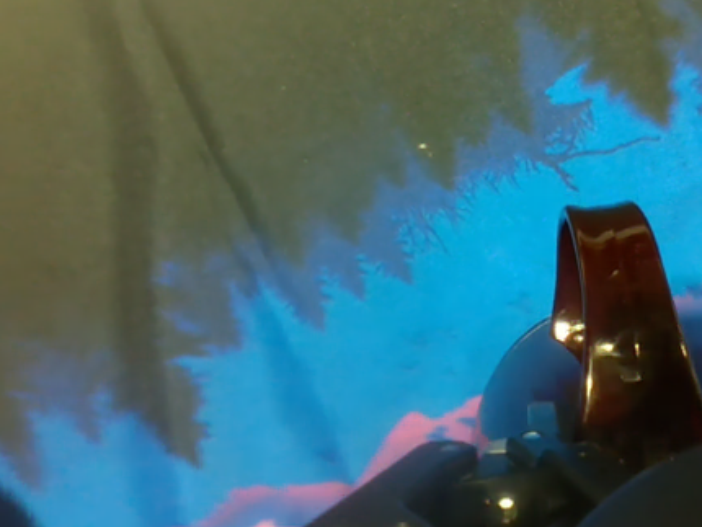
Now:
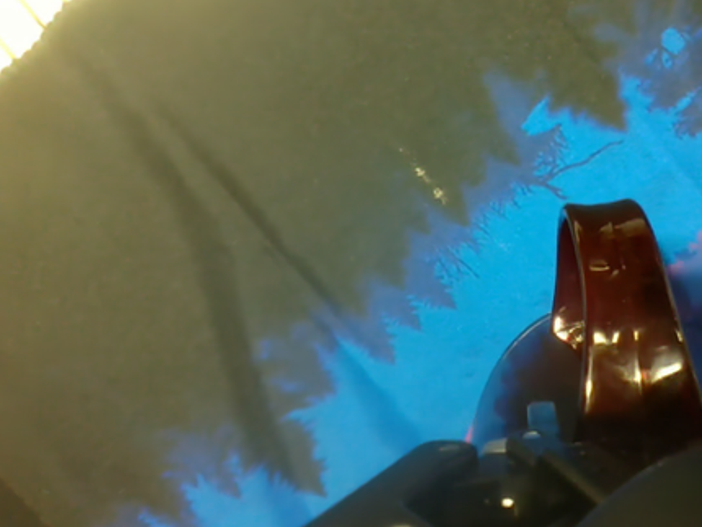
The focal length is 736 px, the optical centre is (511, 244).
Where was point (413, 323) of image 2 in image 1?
[357, 289]
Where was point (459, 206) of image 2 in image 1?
[447, 164]
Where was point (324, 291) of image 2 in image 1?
[259, 223]
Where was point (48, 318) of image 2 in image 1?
out of view
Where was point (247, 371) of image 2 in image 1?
[142, 294]
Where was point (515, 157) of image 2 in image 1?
[528, 124]
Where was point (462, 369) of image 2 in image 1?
[401, 358]
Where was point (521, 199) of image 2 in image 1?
[522, 176]
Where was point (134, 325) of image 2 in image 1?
[21, 204]
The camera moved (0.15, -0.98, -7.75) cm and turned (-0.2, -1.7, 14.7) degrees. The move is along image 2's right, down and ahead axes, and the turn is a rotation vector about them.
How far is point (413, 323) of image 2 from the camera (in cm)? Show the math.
Same point in image 1: (357, 289)
Lens distortion: small
Without the rotation = (357, 289) rotated by (0.2, 1.7, -14.7) degrees = (395, 321)
Disparity in x = 395 - 413 = -18 px
Pixels from centre = 395 - 511 = -116 px
Depth = (focal length × move right - pixels from centre × move ahead) / disparity = (736 × 0.15 - (-116) × (-7.75)) / (-18) = (110.4 - 899) / (-18) = -788.6 / (-18) = 43.8 cm
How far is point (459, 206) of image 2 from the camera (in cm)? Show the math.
Same point in image 1: (447, 164)
Lens distortion: small
Without the rotation = (447, 164) rotated by (0.2, 1.7, -14.7) degrees = (450, 178)
Disparity in y = 178 - 206 = -28 px
Pixels from centre = 178 - 244 = -66 px
Depth = (focal length × move down - pixels from centre × move ahead) / disparity = (736 × (-0.98) - (-66) × (-7.75)) / (-28) = (-721.28 - 511.5) / (-28) = -1232.78 / (-28) = 44.0 cm
